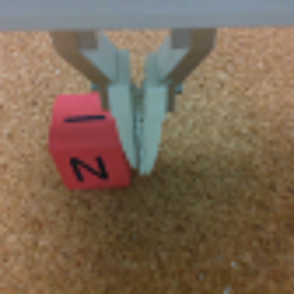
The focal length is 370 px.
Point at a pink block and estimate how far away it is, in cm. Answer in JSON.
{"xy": [85, 148], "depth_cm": 16.2}
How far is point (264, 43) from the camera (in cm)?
26.2
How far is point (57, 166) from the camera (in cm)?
17.1
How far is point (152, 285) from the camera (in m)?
0.164
